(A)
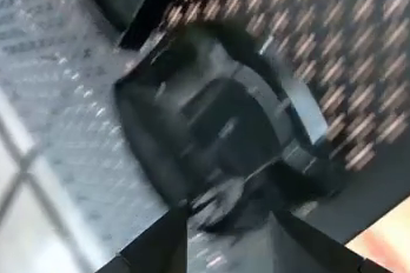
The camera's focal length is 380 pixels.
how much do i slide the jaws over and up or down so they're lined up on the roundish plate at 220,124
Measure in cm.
Move the gripper 0.1cm left and 1.2cm up.
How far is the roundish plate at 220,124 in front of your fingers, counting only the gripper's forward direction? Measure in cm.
7.4cm ahead.
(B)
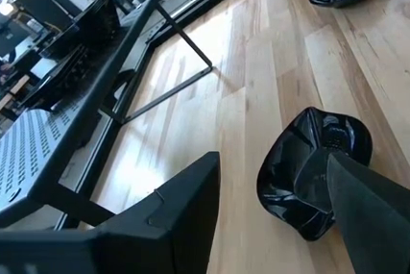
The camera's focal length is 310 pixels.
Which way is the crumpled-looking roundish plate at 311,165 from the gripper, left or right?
Going by the photo, right.
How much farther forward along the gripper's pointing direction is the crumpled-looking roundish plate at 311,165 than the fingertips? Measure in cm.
Roughly 11.7cm.
